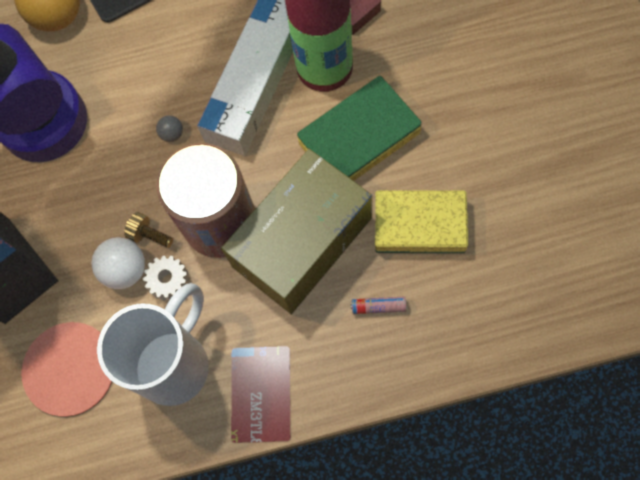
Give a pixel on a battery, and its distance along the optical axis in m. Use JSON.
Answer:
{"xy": [378, 305], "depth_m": 0.761}

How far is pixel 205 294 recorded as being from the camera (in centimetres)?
79.0

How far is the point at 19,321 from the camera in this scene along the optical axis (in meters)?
0.79

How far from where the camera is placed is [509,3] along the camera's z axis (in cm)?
86.7

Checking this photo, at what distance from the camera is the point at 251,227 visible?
0.74 m

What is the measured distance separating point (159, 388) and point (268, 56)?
34.7 centimetres

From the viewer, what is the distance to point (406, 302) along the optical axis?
0.78 meters

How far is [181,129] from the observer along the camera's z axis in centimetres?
82.7

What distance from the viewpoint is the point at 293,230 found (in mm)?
736

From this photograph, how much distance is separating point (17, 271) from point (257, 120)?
27.1 cm

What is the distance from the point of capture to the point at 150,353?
771mm

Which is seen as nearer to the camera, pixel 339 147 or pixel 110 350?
pixel 110 350

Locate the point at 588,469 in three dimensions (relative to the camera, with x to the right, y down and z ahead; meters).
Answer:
(0.455, 0.389, 1.399)

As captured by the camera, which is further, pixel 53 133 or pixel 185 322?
pixel 53 133

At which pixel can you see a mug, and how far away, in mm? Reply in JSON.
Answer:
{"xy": [154, 348], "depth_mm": 772}

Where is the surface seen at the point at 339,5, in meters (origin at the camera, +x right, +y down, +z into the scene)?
(0.017, -0.206, 0.726)

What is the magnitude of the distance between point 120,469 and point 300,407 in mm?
171

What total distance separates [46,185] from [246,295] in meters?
0.24
